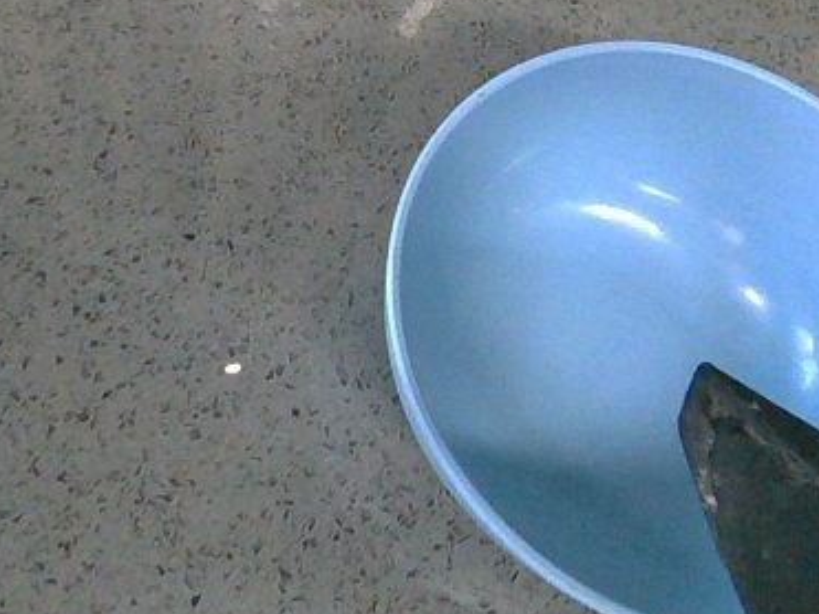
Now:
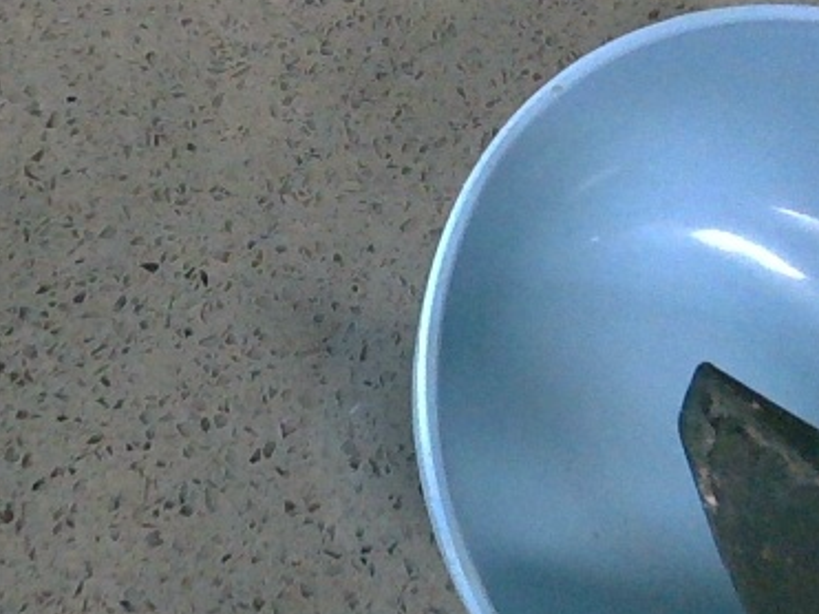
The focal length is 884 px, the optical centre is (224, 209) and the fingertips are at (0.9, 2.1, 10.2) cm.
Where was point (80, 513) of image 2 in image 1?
[138, 415]
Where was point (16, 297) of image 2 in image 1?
[89, 257]
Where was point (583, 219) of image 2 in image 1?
[506, 196]
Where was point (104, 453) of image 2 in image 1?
[156, 372]
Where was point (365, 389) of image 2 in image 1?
[351, 327]
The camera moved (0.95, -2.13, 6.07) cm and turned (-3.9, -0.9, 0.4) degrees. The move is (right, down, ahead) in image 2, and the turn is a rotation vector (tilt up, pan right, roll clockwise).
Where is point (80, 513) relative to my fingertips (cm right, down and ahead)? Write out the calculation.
Same point in image 1: (138, 415)
Lens distortion: small
Corrected for the turn = (138, 415) rotated by (3.9, 0.9, -0.4) degrees = (154, 353)
Disparity in y = 353 − 513 = -160 px
Pixels from centre = 353 − 209 = 144 px
Depth = (focal length × move down − pixels from centre × move ahead) / disparity = (884 × (-2.13) − 144 × 6.07) / (-160) = (-1882.92 − 874.08) / (-160) = -2757 / (-160) = 17.2 cm
Right of the camera = (x − centre x) × depth / focal length = (80 − 224) × 17.2 / 884 = -2.8 cm
Down from the camera = (y − centre y) × depth / focal length = (513 − 209) × 17.2 / 884 = 5.9 cm
From the fingertips = (right, down, depth) − fingertips = (-2.8, 5.9, 17.2) − (0.9, 2.1, 10.2) = (-3.7, 3.8, 7.0) cm
Is that point where the fingertips would close? no
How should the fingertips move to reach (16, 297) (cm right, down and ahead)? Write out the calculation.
Same point in image 1: (89, 257)
Lens distortion: small
Corrected for the turn = (89, 257) rotated by (3.9, 0.9, -0.4) degrees = (103, 198)
Disparity in y = 198 − 297 = -99 px
Pixels from centre = 198 − 209 = -11 px
Depth = (focal length × move down − pixels from centre × move ahead) / disparity = (884 × (-2.13) − (-11) × 6.07) / (-99) = (-1882.92 − (-66.77)) / (-99) = -1816.15 / (-99) = 18.3 cm
Right of the camera = (x − centre x) × depth / focal length = (16 − 224) × 18.3 / 884 = -4.3 cm
Down from the camera = (y − centre y) × depth / focal length = (297 − 209) × 18.3 / 884 = 1.8 cm
From the fingertips = (right, down, depth) − fingertips = (-4.3, 1.8, 18.3) − (0.9, 2.1, 10.2) = (-5.2, -0.3, 8.1) cm
Is that point where the fingertips would close? no
